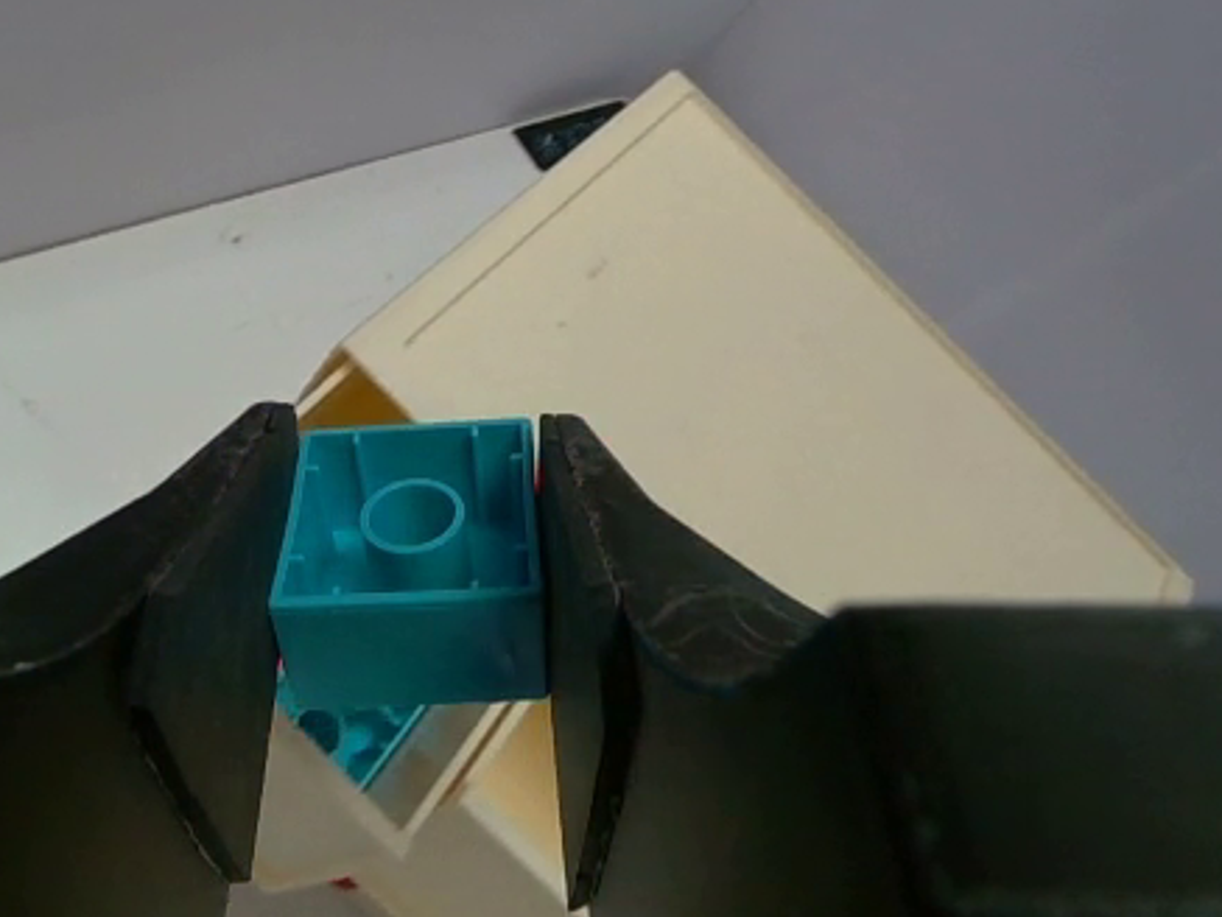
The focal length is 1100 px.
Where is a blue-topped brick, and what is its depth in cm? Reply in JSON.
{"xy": [406, 588], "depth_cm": 12.6}
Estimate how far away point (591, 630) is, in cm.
8.7
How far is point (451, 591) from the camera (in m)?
0.121
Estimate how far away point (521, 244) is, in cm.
28.0
